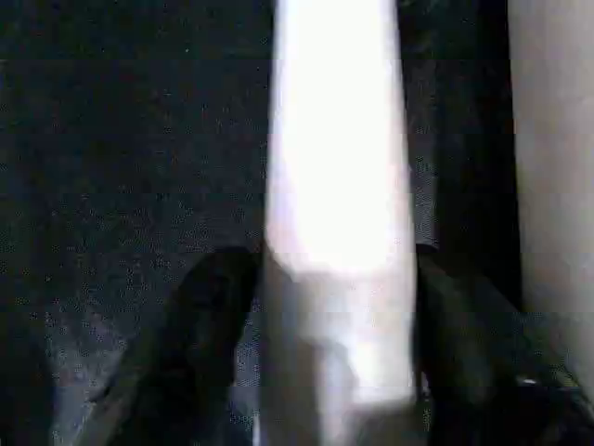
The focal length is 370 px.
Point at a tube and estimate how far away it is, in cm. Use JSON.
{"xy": [337, 386], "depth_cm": 7.8}
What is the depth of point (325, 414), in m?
0.077
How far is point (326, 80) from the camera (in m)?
0.095
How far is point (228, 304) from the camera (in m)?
0.080
